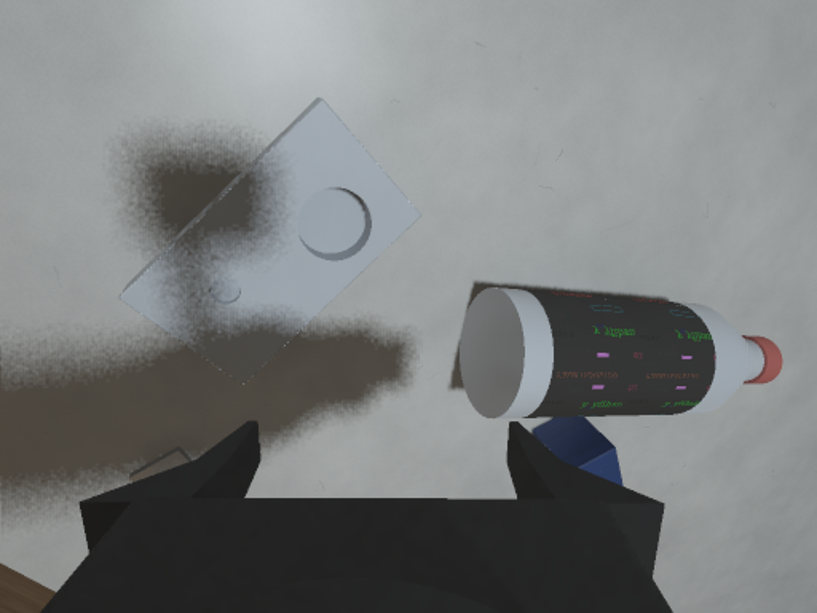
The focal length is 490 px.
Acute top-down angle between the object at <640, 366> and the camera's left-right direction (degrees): 11
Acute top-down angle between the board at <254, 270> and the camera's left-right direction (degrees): 40
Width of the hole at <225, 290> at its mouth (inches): 0.5
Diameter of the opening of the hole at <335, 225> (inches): 1.3
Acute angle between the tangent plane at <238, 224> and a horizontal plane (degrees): 0
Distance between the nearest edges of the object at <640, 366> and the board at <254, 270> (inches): 2.0
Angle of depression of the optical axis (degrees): 61
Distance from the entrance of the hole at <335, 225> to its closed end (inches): 0.5
